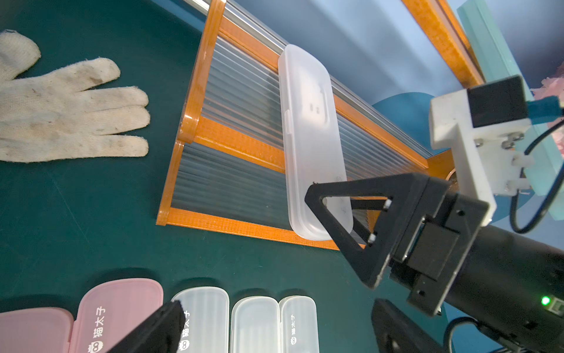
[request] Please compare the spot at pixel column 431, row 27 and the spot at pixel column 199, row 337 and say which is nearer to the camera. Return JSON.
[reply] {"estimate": "spot at pixel column 431, row 27"}
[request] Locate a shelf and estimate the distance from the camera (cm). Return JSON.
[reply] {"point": [238, 143], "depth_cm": 17.3}
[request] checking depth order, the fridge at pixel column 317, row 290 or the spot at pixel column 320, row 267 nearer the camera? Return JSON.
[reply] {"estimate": null}
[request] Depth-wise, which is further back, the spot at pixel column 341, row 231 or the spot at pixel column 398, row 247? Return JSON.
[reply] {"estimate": "spot at pixel column 341, row 231"}
